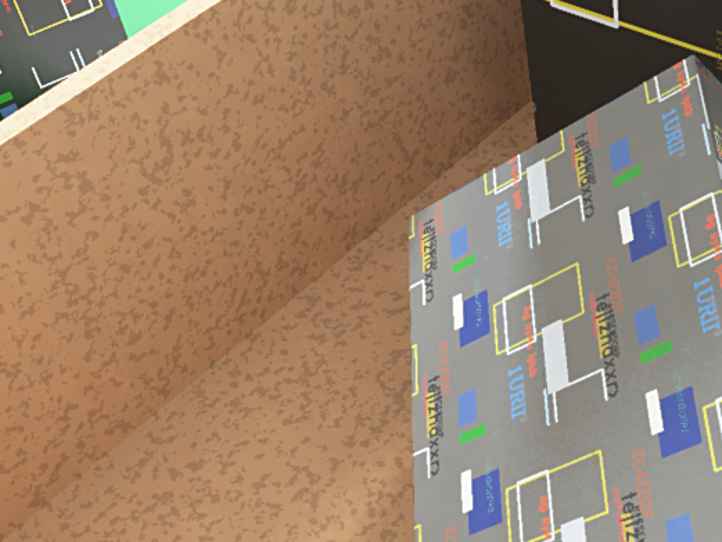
Prompt: What's the range from the camera to the spot at pixel (265, 85)?
Response: 40.0 centimeters

Prompt: Depth order question: does the spot at pixel (518, 93) come after the spot at pixel (248, 395) going away from the camera? (Y/N)
Response: Y

Prompt: Report the depth value at the spot at pixel (603, 492).
Response: 28.9 centimeters

Prompt: How far does the spot at pixel (265, 85) sit from the spot at pixel (603, 492)?
Response: 17.6 centimeters

